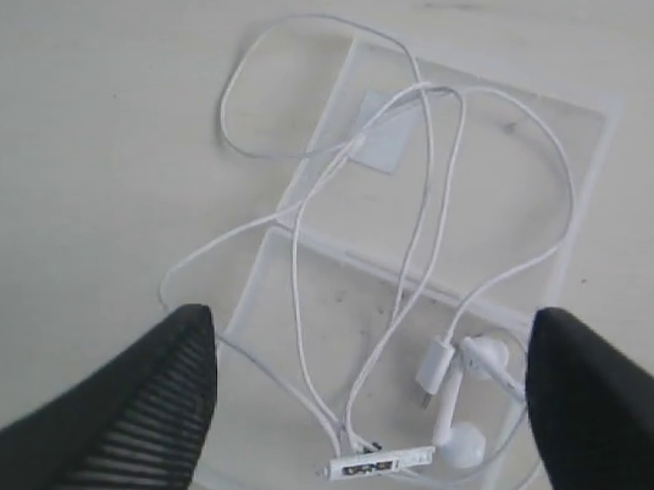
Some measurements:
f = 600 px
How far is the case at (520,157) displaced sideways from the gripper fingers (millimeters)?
Right: 62 mm.
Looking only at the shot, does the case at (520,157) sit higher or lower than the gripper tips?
Higher.
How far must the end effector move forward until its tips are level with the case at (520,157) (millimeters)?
Around 131 mm.
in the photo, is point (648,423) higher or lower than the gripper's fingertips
Lower.
